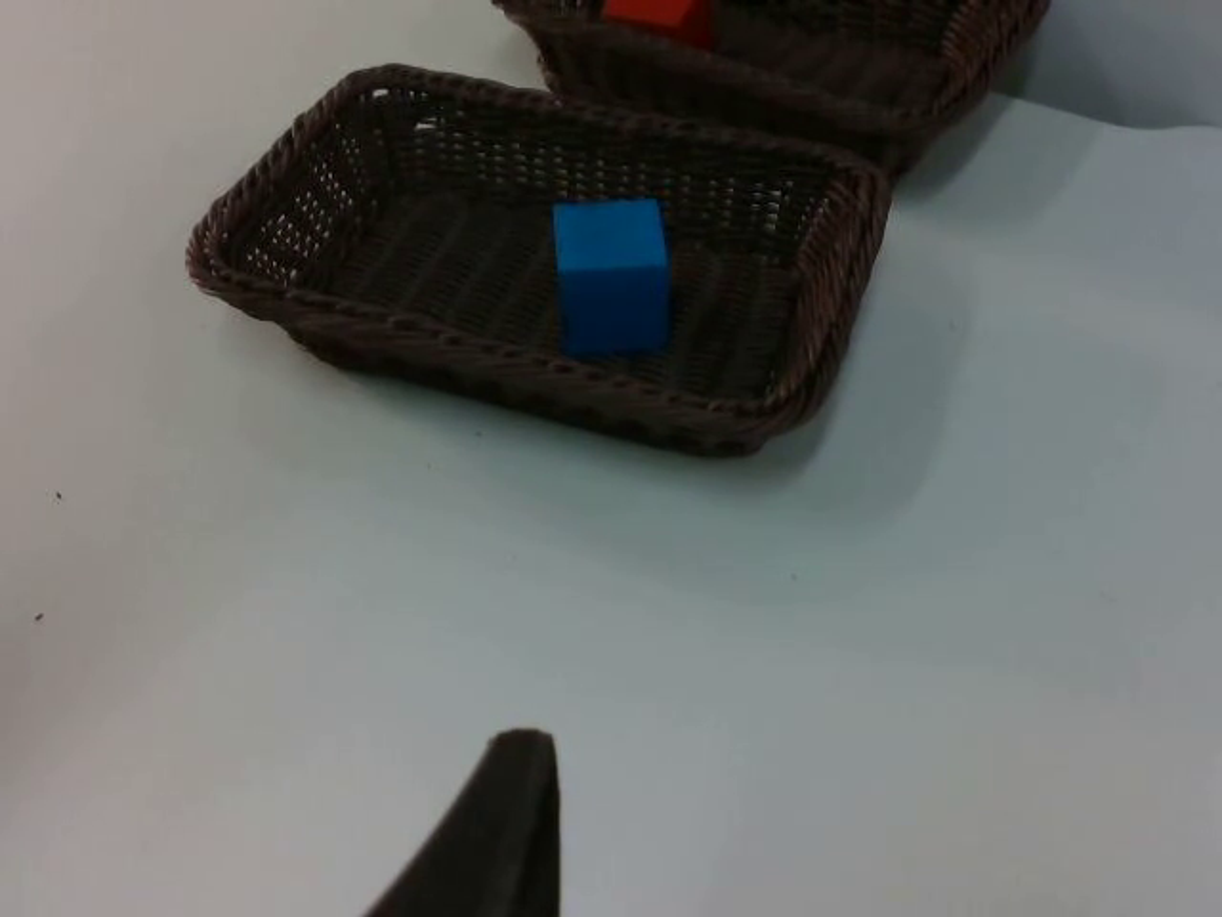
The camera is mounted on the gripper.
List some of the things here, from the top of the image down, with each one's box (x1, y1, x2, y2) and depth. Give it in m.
dark brown wicker basket: [495, 0, 1048, 174], 0.695 m
dark brown wicker basket: [187, 67, 890, 455], 0.612 m
blue cube: [554, 199, 670, 357], 0.511 m

